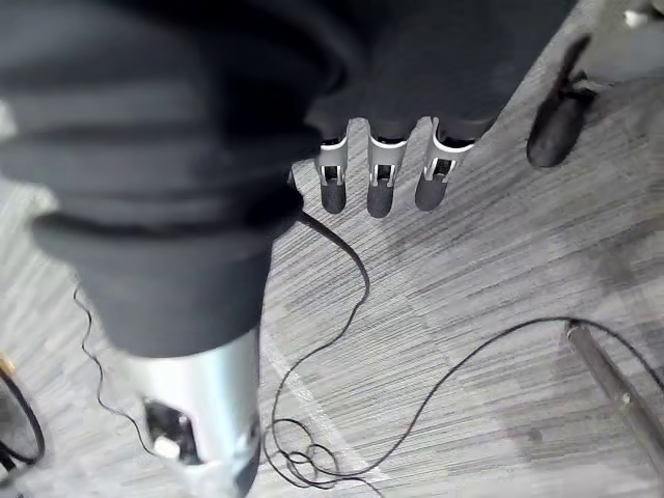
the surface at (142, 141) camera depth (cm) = 4.2
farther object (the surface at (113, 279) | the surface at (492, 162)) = surface at (492, 162)
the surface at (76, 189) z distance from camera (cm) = 4.7
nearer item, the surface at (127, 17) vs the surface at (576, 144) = surface at (127, 17)
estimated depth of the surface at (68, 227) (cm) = 5.1
